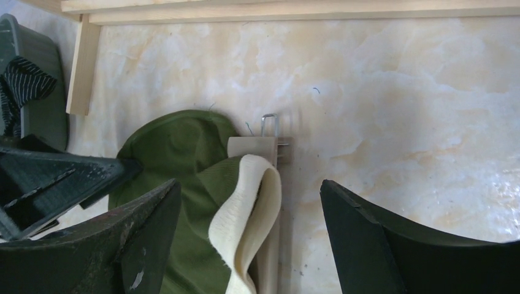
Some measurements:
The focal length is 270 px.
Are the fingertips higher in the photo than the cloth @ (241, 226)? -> yes
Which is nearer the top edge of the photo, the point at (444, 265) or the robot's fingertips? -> the robot's fingertips
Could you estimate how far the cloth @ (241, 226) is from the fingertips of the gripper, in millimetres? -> 41
